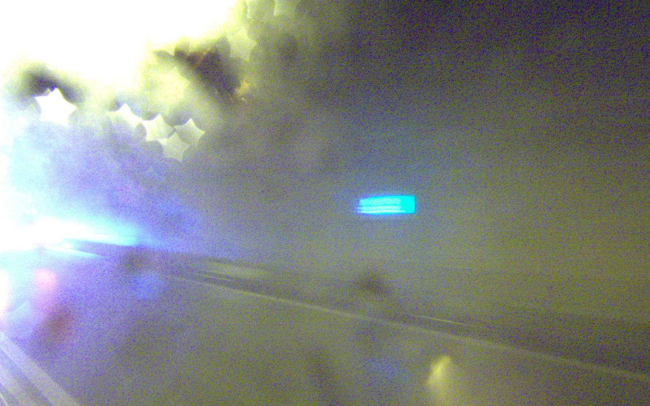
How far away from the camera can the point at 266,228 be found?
8.87 meters

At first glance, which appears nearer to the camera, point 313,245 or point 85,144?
point 313,245

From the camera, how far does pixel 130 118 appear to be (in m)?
12.4

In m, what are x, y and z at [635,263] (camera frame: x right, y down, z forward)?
(3.66, 0.69, 4.73)

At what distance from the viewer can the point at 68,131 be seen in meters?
15.8

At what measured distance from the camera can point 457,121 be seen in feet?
20.0

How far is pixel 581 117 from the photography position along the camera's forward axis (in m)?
5.13

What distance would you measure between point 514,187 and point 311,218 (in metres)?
3.86

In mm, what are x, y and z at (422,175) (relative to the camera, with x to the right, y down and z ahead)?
(1620, -443, 6519)

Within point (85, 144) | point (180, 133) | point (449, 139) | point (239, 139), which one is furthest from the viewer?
point (85, 144)

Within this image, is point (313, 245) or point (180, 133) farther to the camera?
point (180, 133)

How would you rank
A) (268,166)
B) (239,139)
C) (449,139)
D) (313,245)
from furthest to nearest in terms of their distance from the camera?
(239,139) → (268,166) → (313,245) → (449,139)

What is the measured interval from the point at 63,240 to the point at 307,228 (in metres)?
5.85

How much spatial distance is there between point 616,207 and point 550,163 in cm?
91

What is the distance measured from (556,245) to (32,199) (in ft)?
92.9

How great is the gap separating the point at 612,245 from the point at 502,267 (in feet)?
4.18

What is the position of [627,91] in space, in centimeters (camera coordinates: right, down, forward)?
(362, -130, 481)

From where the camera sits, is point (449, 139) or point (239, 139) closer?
point (449, 139)

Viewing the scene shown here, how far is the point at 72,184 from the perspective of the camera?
17809mm

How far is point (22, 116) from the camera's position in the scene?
14.3 meters

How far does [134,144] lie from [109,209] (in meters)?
3.77

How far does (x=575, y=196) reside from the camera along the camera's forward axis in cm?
521

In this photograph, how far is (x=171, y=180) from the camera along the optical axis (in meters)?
11.7
